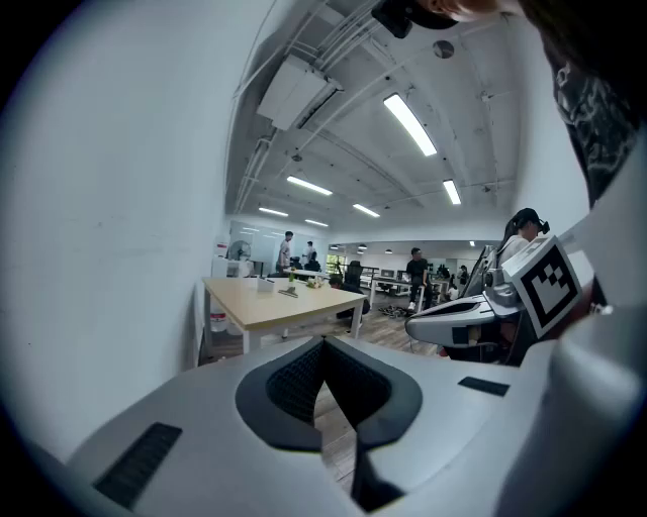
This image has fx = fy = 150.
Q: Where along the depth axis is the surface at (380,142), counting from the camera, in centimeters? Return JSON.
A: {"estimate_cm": 258.0}
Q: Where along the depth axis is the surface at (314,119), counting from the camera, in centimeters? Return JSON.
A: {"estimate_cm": 208.3}
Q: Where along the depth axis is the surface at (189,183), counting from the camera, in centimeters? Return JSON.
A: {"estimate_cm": 56.2}
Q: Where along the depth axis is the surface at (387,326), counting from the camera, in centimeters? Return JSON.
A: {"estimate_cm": 266.3}
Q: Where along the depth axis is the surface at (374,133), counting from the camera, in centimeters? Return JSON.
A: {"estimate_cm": 236.5}
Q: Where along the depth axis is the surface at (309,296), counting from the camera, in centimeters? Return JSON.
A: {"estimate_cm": 102.2}
